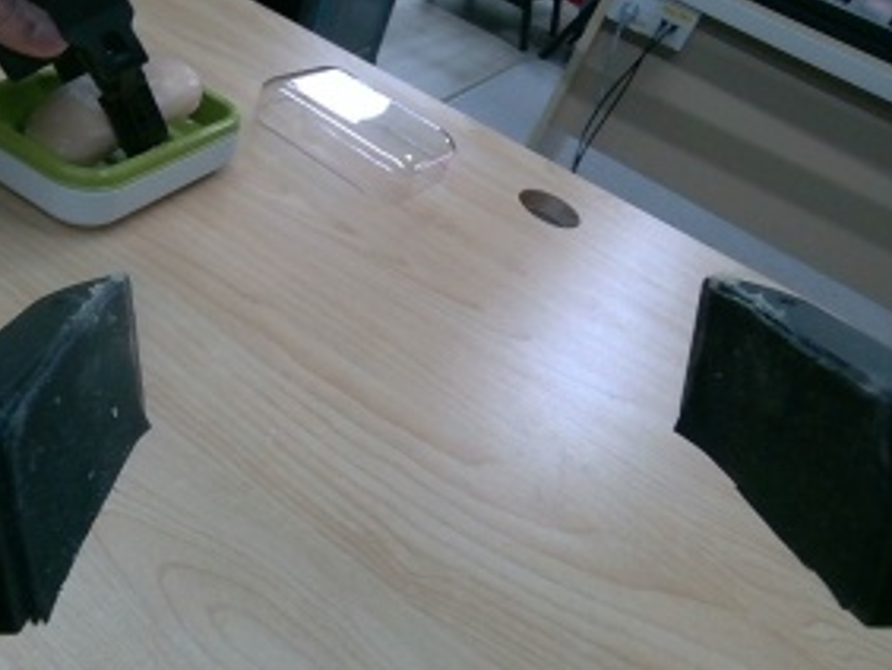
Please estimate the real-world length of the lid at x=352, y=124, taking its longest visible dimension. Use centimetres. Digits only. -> 12.6
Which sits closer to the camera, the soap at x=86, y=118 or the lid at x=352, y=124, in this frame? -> soap
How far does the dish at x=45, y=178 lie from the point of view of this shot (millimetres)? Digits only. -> 315
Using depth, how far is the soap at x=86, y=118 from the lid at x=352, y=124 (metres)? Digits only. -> 0.175
